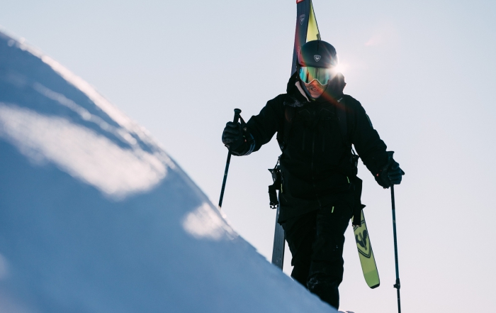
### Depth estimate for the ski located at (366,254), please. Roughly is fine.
16 feet

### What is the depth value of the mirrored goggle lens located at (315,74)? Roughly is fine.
12 feet

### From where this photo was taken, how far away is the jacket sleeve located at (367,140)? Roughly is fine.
12 feet

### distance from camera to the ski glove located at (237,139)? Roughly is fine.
12 feet

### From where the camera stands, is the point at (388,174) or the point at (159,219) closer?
the point at (159,219)

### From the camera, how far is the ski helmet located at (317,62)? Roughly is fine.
12 feet

